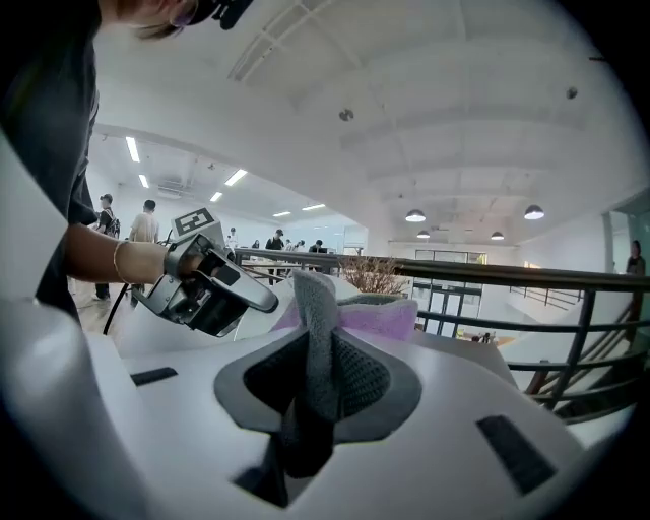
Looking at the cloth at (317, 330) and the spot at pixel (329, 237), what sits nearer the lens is the cloth at (317, 330).
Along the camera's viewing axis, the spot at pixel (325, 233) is 6.43 m out.
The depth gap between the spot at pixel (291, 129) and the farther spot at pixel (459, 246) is 3.10 m.
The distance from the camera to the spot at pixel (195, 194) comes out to 5.33 m.
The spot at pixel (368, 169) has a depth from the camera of 3.99 m.
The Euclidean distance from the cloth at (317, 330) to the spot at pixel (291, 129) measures 3.19 m.
